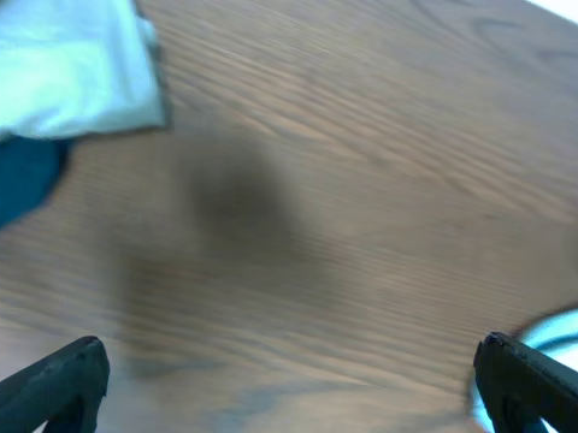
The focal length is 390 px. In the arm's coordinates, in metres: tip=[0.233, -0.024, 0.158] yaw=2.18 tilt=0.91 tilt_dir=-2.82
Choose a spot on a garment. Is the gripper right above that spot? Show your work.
Garment: at (53, 54)
Where the gripper would land: (198, 371)
Offset right in the image ~ -0.103 m
Offset up in the image ~ 0.157 m
Image right, in the arm's axes = (cos(yaw), sin(yaw)) = (cos(2.18), sin(2.18)) = (-0.572, 0.820)
Image up, in the arm's axes = (-sin(yaw), cos(yaw)) = (-0.820, -0.572)
Move = offset right * image right + offset up * image up = -0.103 * (-0.572, 0.820) + 0.157 * (-0.820, -0.572) = (-0.070, -0.174) m
New position = tip + move = (0.233, -0.024) + (-0.070, -0.174) = (0.163, -0.198) m
Length of the move = sqrt((-0.070)**2 + (-0.174)**2) = 0.188 m
Lined up (within 0.02 m)? 0.188 >= 0.02, so no
